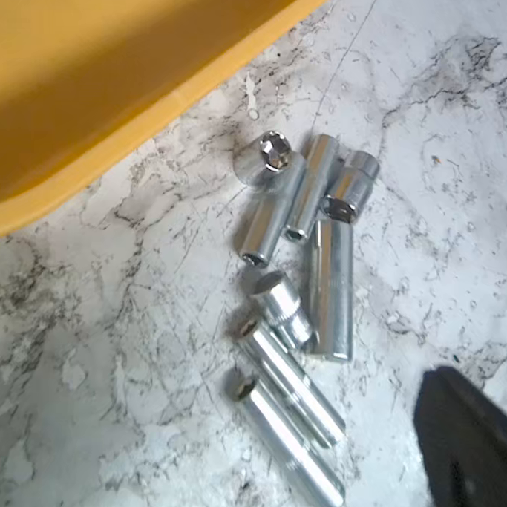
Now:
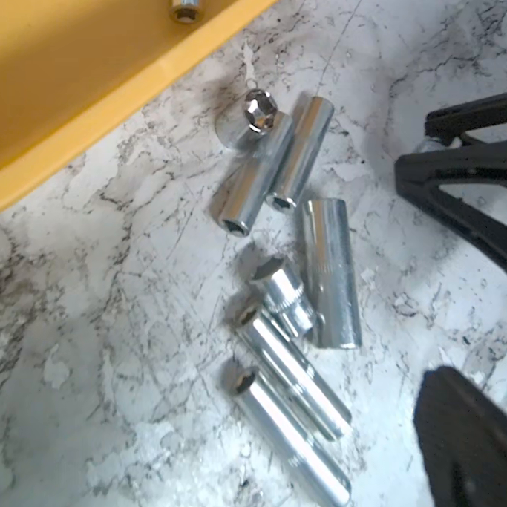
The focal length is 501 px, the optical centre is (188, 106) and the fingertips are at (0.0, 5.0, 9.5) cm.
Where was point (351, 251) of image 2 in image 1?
[348, 269]
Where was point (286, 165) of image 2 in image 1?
[298, 199]
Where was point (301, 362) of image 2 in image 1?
[298, 373]
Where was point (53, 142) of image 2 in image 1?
[76, 165]
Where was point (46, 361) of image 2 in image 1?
[64, 364]
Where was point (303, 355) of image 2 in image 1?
[300, 366]
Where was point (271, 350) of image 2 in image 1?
[270, 360]
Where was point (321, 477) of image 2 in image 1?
[317, 481]
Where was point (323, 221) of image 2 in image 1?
[325, 243]
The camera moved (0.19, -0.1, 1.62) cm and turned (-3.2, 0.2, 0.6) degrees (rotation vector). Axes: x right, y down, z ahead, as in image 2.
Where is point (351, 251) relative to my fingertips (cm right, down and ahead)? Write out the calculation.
Match in image 1: (348, 269)
Lens distortion: small, but non-square pixels can throw off triangulation
Estimated depth ≈ 17.6 cm
Right of the camera ≈ 5.7 cm
Down from the camera ≈ 4.8 cm
From the fingertips = (right, down, depth) - fingertips = (5.7, 4.8, 17.6) - (0.0, 5.0, 9.5) = (5.7, -0.2, 8.1) cm
Between the fingers? no
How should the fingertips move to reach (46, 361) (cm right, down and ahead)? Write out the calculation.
Match in image 1: (64, 364)
Lens distortion: small
With the camera's turn undone = (64, 364) rotated by (3.2, -0.2, -0.6) degrees = (68, 331)
Shift in y = 331 - 361 = -30 px
Pixels from centre = 331 - 106 = 225 px
Depth = (focal length * move down - pixels from centre * move ahead) / shift = (501 * (-0.1) - 225 * 1.62) / (-30) = (-50.1 - 364.5) / (-30) = -414.6 / (-30) = 13.8 cm
Right of the camera ≈ -3.9 cm
Down from the camera ≈ 6.6 cm
From the fingertips = (right, down, depth) - fingertips = (-3.9, 6.6, 13.8) - (0.0, 5.0, 9.5) = (-3.9, 1.6, 4.3) cm
Between the fingers? no
